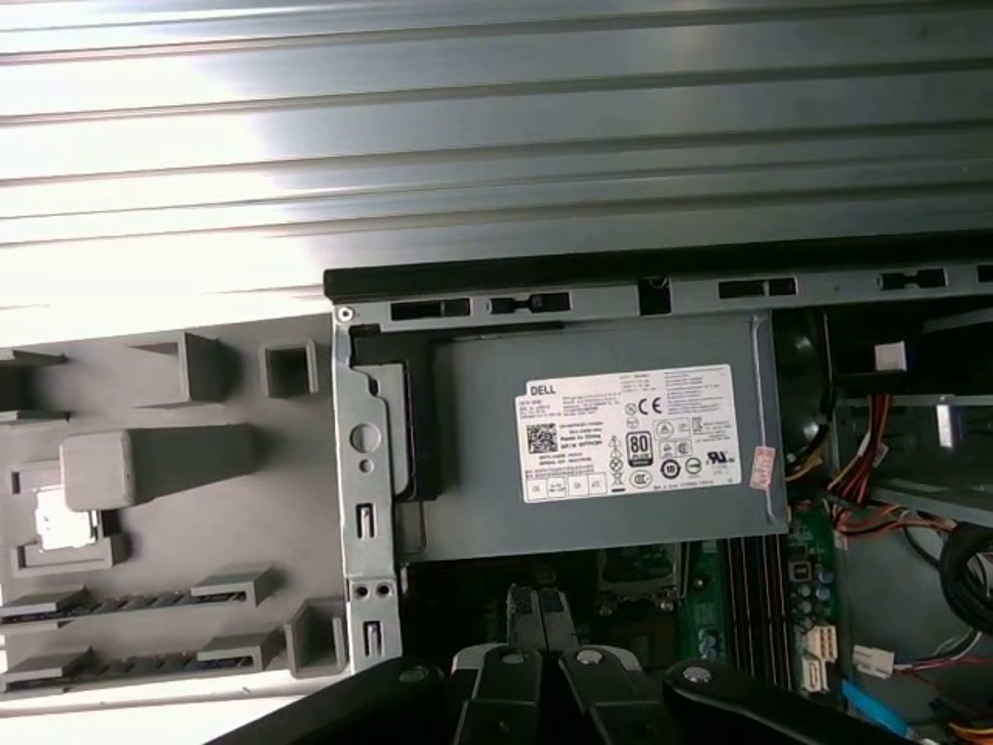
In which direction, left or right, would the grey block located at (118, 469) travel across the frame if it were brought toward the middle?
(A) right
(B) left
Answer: (A) right
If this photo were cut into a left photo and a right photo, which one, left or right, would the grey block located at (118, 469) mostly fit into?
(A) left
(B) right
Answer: (A) left
